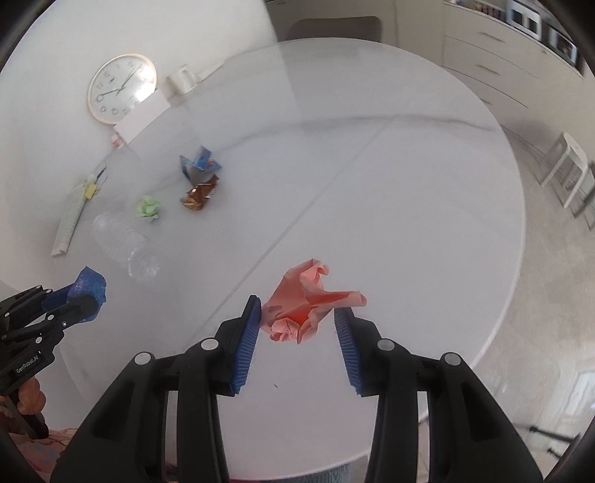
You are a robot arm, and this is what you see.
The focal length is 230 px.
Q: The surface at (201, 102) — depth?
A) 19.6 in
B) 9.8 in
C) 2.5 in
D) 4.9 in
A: A)
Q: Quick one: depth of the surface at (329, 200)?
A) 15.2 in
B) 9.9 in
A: B)
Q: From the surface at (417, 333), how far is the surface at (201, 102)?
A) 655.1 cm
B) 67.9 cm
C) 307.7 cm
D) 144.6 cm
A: B)
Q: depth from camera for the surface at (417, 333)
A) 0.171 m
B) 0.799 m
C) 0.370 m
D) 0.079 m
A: A)
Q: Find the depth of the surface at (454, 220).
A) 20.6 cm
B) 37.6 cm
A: A)
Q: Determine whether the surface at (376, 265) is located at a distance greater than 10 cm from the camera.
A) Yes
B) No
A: A)
